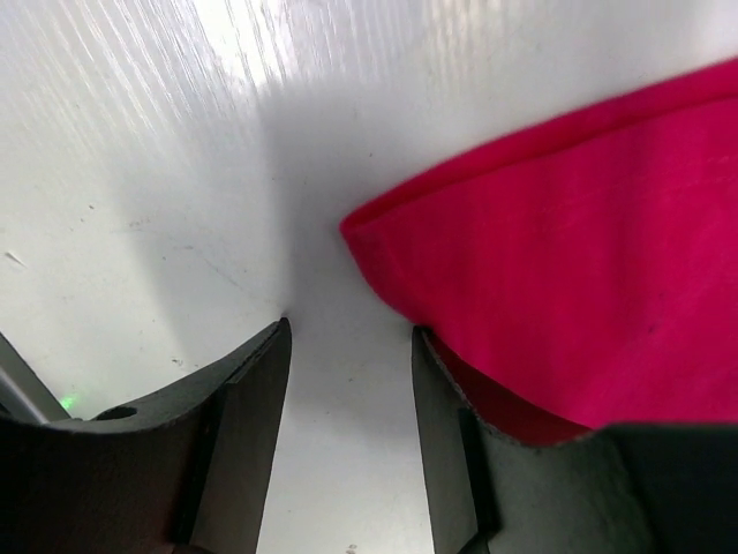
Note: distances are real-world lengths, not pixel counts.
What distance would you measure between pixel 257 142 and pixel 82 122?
47 millimetres

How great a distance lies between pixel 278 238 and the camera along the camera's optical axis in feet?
0.45

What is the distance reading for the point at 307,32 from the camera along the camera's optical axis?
0.353 feet

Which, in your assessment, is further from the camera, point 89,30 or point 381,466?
point 381,466

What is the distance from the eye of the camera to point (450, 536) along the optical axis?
81 millimetres

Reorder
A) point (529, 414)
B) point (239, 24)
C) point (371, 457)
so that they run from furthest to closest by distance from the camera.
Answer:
point (371, 457)
point (239, 24)
point (529, 414)

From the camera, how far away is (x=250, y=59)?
11.1 centimetres

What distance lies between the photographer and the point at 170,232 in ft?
0.44

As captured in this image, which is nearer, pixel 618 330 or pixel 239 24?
pixel 239 24

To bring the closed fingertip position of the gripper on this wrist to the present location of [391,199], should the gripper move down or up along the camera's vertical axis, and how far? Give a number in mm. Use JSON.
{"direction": "up", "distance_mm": 41}

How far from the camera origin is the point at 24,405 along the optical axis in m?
0.17

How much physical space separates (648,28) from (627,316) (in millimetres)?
85

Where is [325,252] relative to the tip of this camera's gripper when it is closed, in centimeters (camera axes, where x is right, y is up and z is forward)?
(-0.7, 2.6, -1.1)

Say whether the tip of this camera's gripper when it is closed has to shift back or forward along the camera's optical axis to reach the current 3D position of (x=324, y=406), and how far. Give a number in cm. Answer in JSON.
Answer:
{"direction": "forward", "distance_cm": 2.2}

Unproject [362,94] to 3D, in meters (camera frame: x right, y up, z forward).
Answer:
(-0.001, 0.047, 0.115)

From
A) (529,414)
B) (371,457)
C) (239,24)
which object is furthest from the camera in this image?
(371,457)

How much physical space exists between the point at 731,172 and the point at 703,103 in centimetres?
2.3

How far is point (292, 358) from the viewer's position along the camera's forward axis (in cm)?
15.9

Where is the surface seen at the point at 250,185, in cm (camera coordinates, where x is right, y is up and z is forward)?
(-3.3, 2.7, 12.7)

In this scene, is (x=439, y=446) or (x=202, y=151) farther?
(x=202, y=151)

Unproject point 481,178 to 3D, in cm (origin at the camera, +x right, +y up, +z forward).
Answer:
(3.1, 2.8, 12.4)

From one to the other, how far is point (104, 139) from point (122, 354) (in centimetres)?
7.7

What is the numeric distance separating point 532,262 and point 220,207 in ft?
0.31

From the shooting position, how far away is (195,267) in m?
0.14

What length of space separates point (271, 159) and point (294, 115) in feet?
0.04

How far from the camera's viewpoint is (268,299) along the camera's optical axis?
0.15 m

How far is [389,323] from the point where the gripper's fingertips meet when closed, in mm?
14
